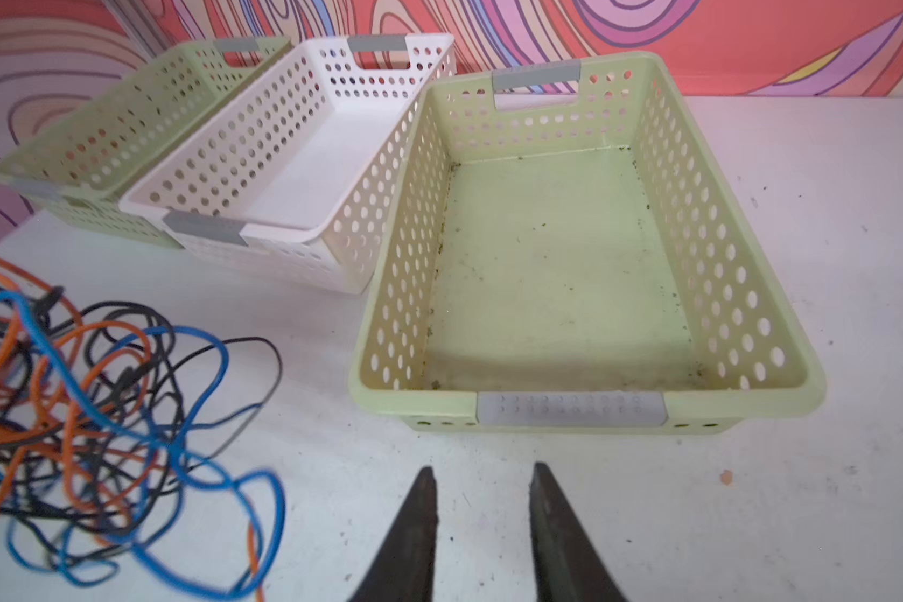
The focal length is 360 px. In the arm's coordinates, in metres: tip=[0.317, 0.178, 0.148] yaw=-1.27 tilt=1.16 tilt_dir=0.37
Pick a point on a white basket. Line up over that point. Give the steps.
White basket: at (273, 190)
Spot straight below the gripper: (512, 541)
Error right in the picture ≈ -0.253 m
Error up in the picture ≈ 0.319 m
Picture right, in the arm's axes = (cos(yaw), sin(yaw)) = (cos(-1.27), sin(-1.27)) = (0.296, -0.955)
Picture up, in the arm's axes = (-sin(yaw), cos(yaw)) = (0.955, 0.296)
Move = error right * picture right + error up * picture up = -0.253 * (0.296, -0.955) + 0.319 * (0.955, 0.296) = (0.230, 0.336) m
Goal = tip + move = (0.317, 0.178) + (0.230, 0.336) = (0.547, 0.514) m
Distance to move = sqrt(0.230^2 + 0.336^2) = 0.407 m
Lined up before the move (within 0.02 m)? 0.407 >= 0.02, so no
